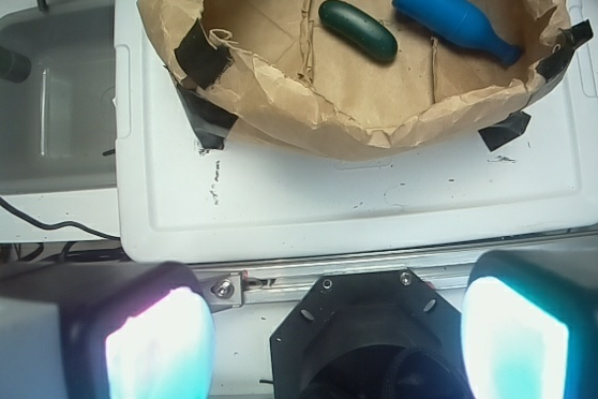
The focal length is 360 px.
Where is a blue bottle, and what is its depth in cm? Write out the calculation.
Position in the image: (449, 15)
Edges: (447, 40), (471, 3)
Size in pixels = √((471 − 447)² + (40 − 3)²) = 44 px
True size ≈ 3.3 cm
Depth = focal length × true size ÷ size in pixels = 360 × 3.3 ÷ 44 = 27.0 cm
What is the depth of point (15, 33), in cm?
34.4
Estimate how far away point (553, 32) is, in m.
0.19
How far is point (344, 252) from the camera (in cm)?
29.1
